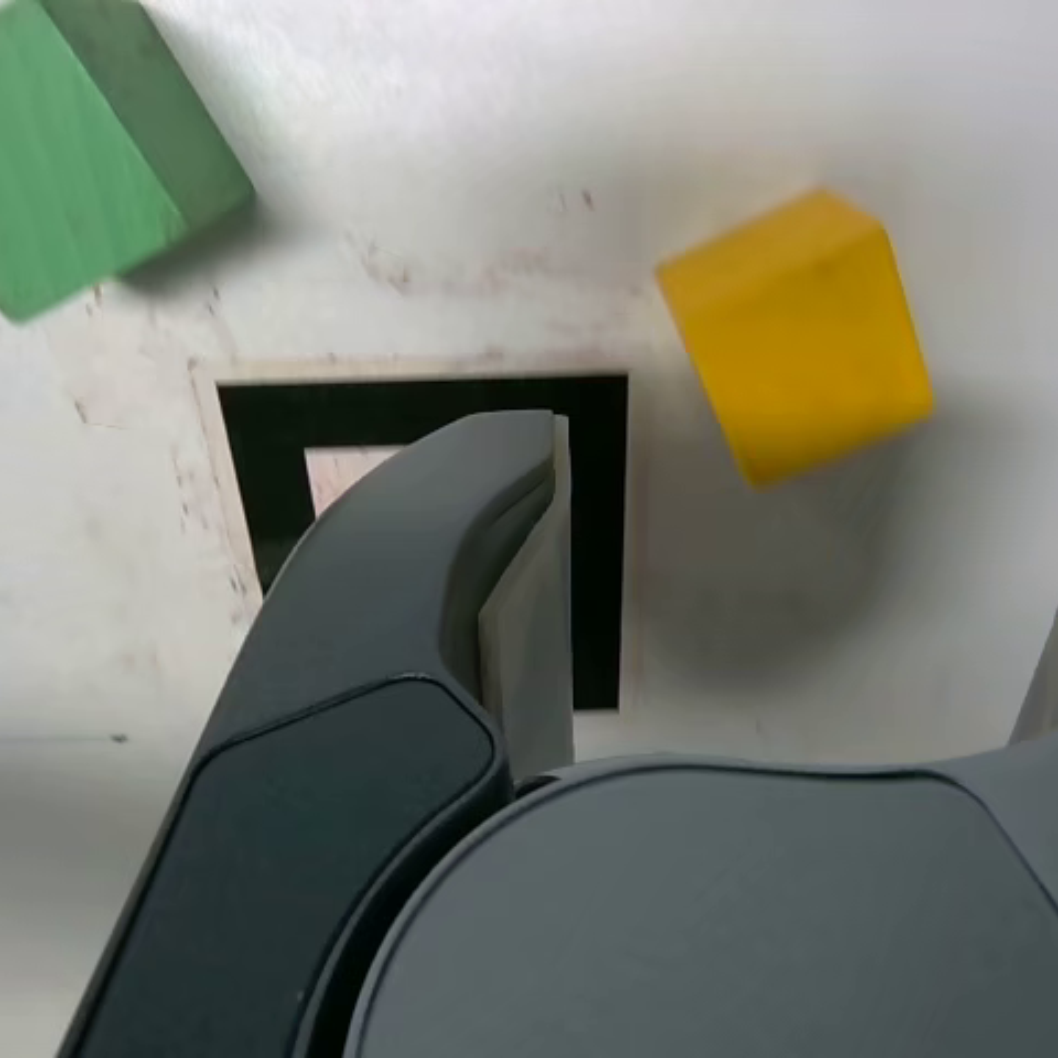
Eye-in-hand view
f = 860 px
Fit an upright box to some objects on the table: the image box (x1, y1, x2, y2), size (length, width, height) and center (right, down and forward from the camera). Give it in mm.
- yellow cube: [657, 190, 932, 485]; [42, 40, 41]; [53, -42, 180] mm

